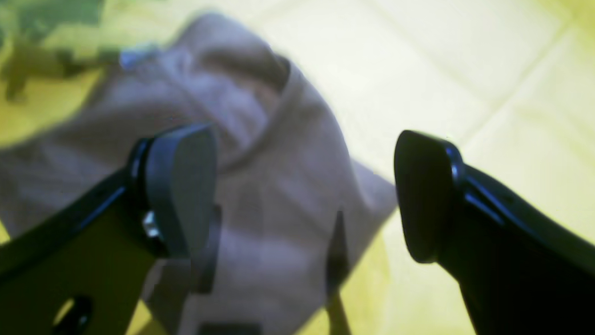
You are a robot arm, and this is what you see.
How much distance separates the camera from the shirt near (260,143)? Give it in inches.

6.9 in.

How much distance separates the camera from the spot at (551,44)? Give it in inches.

14.2 in.

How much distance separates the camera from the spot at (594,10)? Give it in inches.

15.7 in.

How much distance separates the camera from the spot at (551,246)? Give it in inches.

2.1 in.

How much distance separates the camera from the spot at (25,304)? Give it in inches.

2.0 in.

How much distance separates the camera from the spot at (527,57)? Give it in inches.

13.6 in.

